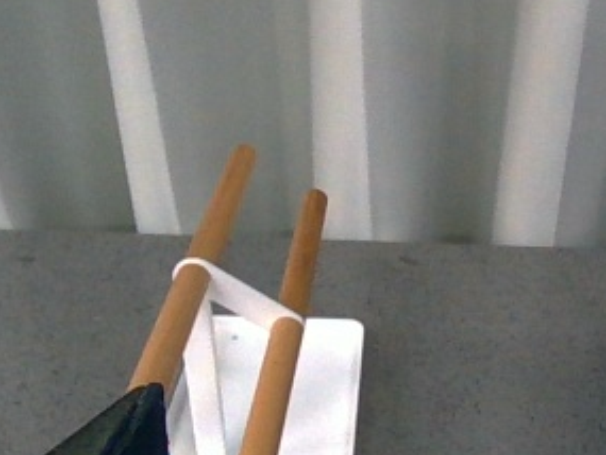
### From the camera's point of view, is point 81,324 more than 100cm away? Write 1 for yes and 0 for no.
0

